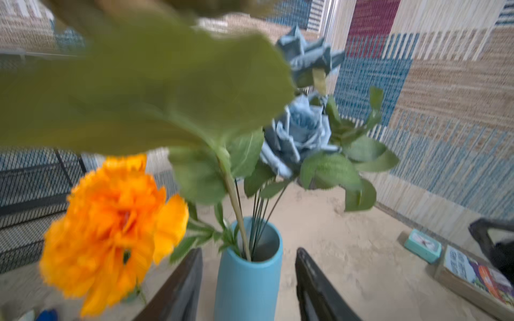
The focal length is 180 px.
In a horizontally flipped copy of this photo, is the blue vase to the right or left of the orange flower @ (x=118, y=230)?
left
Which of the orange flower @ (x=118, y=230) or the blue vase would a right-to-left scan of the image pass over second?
the orange flower
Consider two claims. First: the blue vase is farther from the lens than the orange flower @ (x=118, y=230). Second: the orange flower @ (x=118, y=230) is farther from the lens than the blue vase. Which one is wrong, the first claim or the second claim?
the second claim
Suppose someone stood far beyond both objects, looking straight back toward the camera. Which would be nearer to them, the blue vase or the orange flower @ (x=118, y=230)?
the blue vase
